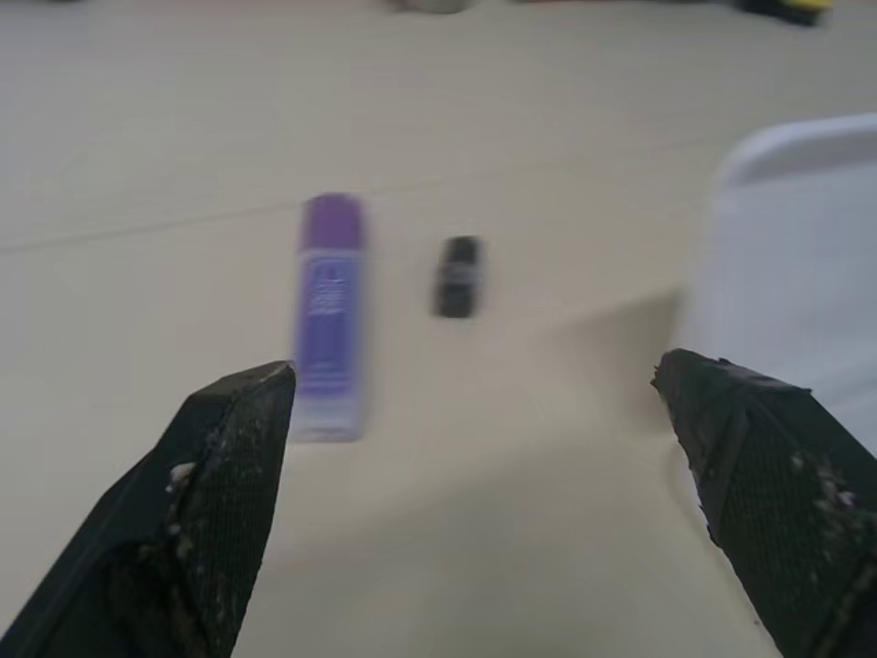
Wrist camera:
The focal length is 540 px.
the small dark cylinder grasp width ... 0.017 metres.
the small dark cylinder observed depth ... 0.216 metres.
